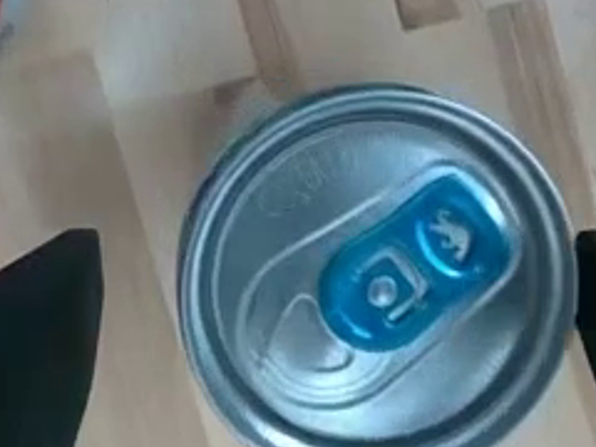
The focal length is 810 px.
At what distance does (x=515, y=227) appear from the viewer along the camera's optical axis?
112mm

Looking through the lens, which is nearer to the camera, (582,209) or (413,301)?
(413,301)

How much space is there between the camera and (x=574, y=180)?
0.244 metres

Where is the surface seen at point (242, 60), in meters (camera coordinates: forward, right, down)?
(0.229, -0.016, -0.047)

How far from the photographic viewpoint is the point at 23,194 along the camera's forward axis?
0.230m

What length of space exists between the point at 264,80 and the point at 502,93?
2.78 inches

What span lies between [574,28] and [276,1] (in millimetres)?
89

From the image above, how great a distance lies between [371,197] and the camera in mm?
110

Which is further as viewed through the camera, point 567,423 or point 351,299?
point 567,423

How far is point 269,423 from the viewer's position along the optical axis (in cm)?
11.2

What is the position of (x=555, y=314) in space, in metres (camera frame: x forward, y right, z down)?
(0.112, 0.035, 0.012)

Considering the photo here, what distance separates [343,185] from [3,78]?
5.86 inches

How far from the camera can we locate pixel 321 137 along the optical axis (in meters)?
0.108

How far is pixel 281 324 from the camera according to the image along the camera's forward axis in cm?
11.2

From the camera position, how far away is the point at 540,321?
113mm

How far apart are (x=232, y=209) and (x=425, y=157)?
1.07 inches

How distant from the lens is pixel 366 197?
4.35 inches

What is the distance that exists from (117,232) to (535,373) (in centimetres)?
14.8

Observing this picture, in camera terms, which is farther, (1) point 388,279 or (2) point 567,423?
(2) point 567,423

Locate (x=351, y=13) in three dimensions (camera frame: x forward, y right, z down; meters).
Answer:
(0.229, 0.015, -0.061)

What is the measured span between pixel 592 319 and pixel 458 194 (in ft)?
0.075
